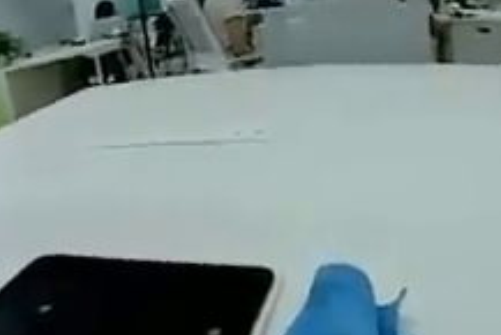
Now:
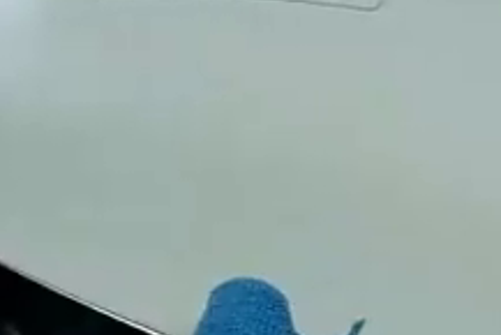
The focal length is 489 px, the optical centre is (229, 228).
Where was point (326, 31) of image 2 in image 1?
[245, 155]
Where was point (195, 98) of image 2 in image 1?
[175, 193]
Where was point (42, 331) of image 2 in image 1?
[121, 273]
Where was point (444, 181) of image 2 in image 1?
[305, 204]
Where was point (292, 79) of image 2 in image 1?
[226, 179]
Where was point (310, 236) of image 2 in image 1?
[240, 231]
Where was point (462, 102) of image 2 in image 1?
[320, 174]
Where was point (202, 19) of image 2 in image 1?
[170, 158]
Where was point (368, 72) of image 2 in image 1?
[268, 170]
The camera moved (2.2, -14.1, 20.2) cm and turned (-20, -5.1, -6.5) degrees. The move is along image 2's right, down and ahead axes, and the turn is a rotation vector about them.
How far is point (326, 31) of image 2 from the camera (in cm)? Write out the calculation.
Match in image 1: (245, 155)
Lens distortion: too large to triangulate
Estimated depth ≈ 33.1 cm
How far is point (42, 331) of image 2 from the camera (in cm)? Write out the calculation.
Match in image 1: (121, 273)
Lens distortion: too large to triangulate
Estimated depth ≈ 16.7 cm
